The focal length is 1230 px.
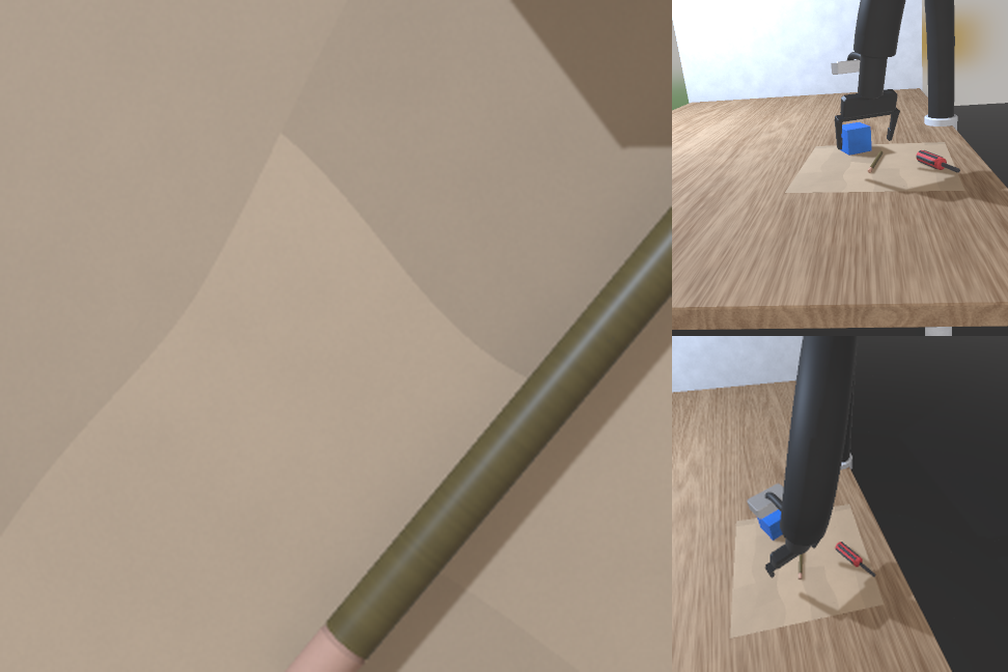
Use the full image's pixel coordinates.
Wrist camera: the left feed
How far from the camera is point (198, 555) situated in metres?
0.187

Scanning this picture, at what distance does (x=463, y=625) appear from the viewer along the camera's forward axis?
0.617ft

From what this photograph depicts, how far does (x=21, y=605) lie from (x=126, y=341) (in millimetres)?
44

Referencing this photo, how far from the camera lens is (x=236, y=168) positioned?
0.183m

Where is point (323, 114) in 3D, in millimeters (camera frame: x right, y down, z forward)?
(-2, -33, 183)

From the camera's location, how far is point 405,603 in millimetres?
180

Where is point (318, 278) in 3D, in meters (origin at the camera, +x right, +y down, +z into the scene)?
(-0.003, -0.009, 0.184)

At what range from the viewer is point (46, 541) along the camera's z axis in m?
0.186

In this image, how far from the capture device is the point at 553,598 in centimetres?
18.8

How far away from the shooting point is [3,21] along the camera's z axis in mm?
181

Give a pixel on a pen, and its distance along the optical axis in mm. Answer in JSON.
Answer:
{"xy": [567, 375], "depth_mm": 177}

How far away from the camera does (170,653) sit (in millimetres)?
188

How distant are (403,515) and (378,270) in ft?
0.123
